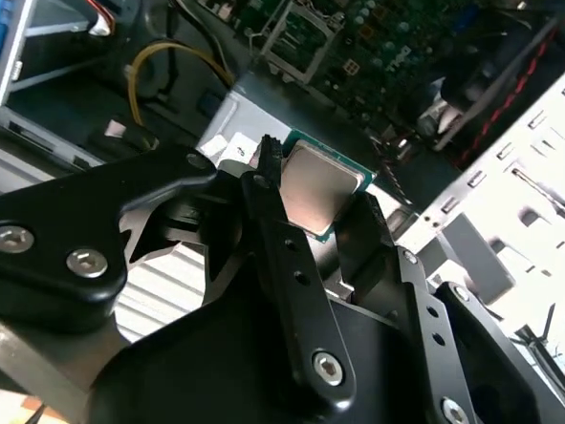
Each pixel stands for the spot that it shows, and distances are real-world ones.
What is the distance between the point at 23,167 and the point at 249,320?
217mm

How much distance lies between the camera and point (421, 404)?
70 millimetres

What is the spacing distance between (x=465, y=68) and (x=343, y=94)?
12.3 cm

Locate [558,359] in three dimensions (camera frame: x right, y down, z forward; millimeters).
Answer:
(1191, 637, 1606)

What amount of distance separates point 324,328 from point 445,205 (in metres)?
0.186

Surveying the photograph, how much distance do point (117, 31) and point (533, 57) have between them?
320 mm

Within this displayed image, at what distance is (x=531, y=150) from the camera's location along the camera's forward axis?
15.09 inches

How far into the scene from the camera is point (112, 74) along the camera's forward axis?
351 mm

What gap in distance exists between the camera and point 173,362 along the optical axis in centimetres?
6.1

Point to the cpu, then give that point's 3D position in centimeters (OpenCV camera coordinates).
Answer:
(316, 188), at (1.4, -0.9, 15.2)

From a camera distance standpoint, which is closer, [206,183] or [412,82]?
[206,183]

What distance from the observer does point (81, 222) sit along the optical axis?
0.075 meters

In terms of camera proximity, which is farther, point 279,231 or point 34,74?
point 34,74

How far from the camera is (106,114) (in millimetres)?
311

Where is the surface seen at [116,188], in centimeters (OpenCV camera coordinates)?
(-3.8, -0.5, 8.6)

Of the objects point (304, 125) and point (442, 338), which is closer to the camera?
point (442, 338)

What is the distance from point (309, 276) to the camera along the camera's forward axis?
8.4 cm

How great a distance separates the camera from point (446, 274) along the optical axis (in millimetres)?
446
